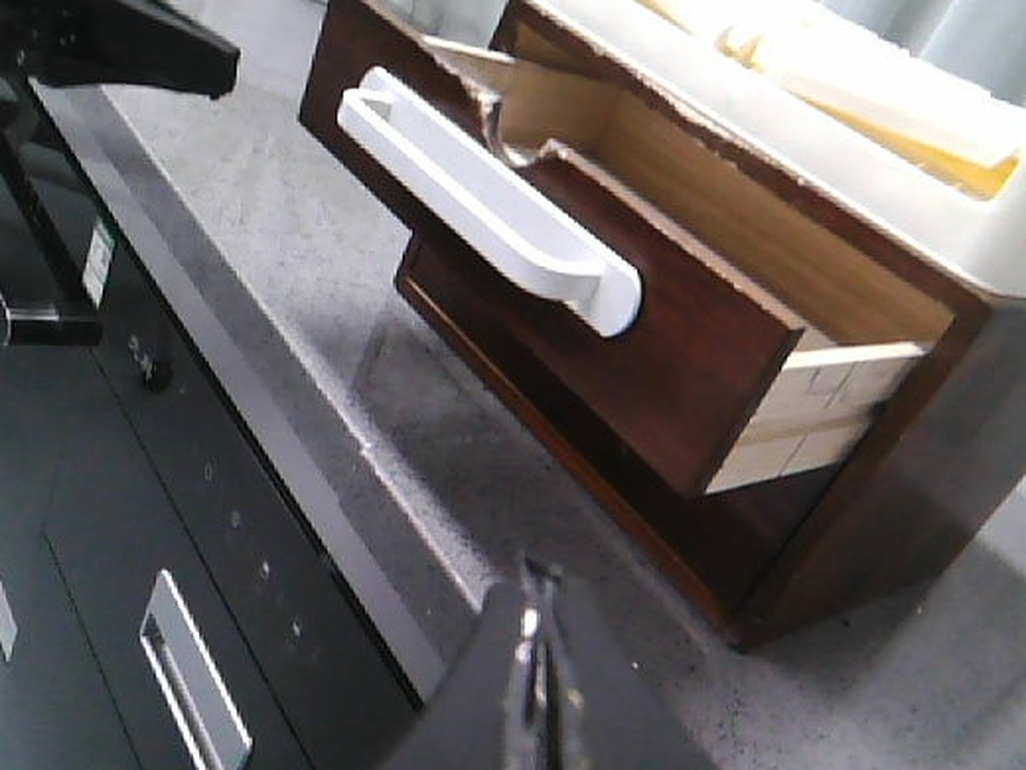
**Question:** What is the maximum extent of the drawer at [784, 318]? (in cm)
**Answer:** 33.3 centimetres.

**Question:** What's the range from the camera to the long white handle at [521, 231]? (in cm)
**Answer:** 40.2 centimetres.

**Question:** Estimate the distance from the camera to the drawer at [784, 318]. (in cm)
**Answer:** 32.4 centimetres.

